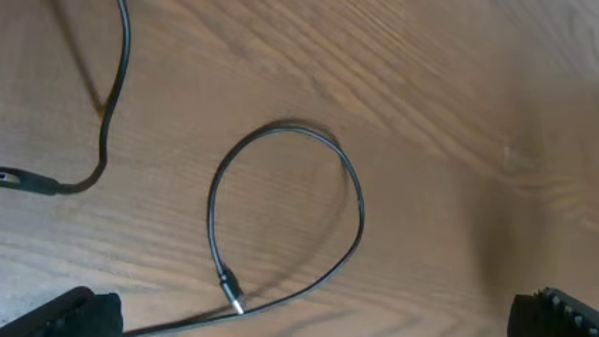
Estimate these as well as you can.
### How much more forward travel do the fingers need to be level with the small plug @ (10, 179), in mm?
164 mm

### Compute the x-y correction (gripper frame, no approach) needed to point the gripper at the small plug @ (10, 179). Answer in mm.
181 mm to the left, 60 mm down

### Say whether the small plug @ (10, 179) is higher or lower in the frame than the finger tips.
higher

